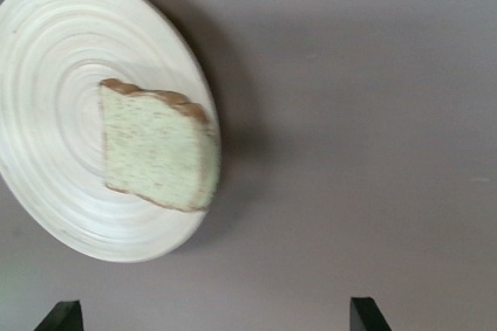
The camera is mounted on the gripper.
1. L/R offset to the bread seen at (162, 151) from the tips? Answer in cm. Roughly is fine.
The lateral shift required before the jaws line up with the bread seen at (162, 151) is 7 cm left.
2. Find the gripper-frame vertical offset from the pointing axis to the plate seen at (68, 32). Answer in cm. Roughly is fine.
The gripper's vertical error to the plate seen at (68, 32), expressed in its own frame, is 14 cm up.
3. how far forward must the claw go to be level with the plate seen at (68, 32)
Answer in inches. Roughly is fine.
The forward distance from the fingertips along the gripper's axis to the plate seen at (68, 32) is 12 in.
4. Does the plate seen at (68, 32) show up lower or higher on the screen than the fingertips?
The plate seen at (68, 32) is higher in the image.
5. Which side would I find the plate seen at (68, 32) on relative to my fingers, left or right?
The lateral correction needed for the plate seen at (68, 32) is to the left.
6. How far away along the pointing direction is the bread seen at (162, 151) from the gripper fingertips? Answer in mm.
The approach-axis offset between the TCP and the bread seen at (162, 151) is 267 mm.
